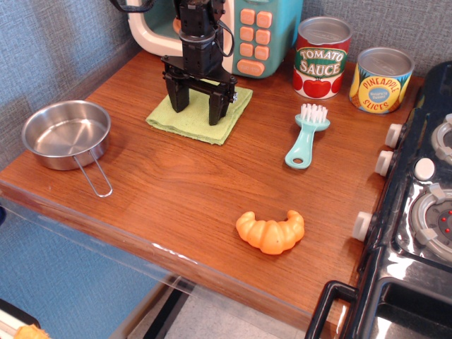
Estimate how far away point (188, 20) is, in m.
0.447
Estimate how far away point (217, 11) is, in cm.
45.1
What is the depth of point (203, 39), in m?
0.453
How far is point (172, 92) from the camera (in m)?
0.525
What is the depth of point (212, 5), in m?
0.432
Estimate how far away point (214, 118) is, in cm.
51.6
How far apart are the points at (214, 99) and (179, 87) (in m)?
0.056
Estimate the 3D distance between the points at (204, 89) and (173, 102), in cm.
5.1
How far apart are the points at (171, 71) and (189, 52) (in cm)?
5.1
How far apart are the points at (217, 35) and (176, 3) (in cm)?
5.8
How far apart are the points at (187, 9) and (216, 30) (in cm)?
4.6
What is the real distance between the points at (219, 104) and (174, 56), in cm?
8.4
